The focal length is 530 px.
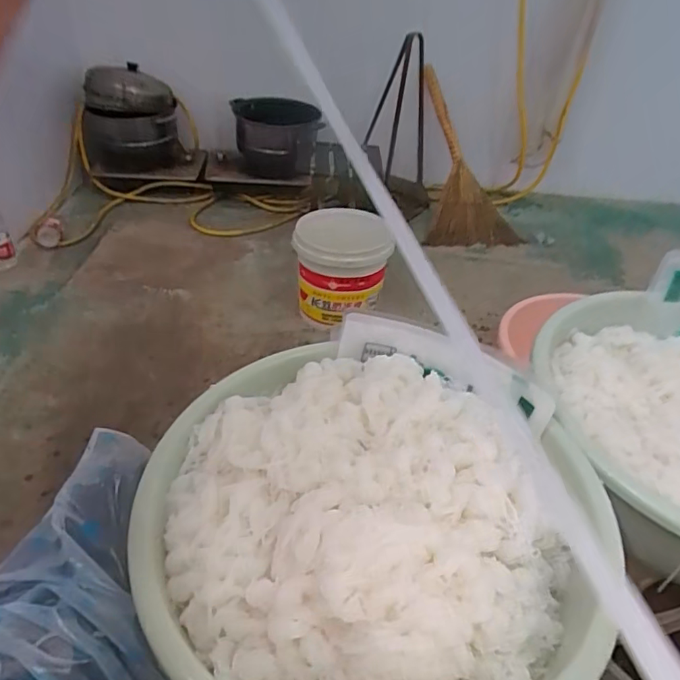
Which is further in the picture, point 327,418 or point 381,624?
point 327,418

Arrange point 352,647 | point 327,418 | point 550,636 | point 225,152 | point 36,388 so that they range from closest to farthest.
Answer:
1. point 352,647
2. point 550,636
3. point 327,418
4. point 36,388
5. point 225,152

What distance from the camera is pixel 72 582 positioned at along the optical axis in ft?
1.529

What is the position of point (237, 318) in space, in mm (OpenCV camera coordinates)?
(-289, -62, 1491)

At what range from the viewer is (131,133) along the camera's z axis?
6.651ft

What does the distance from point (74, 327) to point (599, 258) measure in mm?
1601

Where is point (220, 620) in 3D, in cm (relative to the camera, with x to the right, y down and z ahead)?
(-10.4, 24.3, 45.9)

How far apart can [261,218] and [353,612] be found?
174.2cm

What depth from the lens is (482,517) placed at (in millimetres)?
511

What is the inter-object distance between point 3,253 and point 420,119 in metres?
1.419

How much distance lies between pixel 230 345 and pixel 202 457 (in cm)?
88.2

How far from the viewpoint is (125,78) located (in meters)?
1.922

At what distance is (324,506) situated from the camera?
50.7cm

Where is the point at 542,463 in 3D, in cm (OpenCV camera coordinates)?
(21.9, 13.3, 57.3)

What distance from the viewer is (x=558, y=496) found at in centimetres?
54.4

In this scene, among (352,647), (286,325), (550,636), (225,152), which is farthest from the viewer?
(225,152)

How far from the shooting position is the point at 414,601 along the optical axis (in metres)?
0.428

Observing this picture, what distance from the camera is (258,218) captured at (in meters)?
2.023

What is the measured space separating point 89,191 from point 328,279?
1.261m

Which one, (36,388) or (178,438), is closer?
(178,438)

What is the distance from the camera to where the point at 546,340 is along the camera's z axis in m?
0.749

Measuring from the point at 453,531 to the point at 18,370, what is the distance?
46.58 inches

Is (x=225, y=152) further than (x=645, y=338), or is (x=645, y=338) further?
(x=225, y=152)
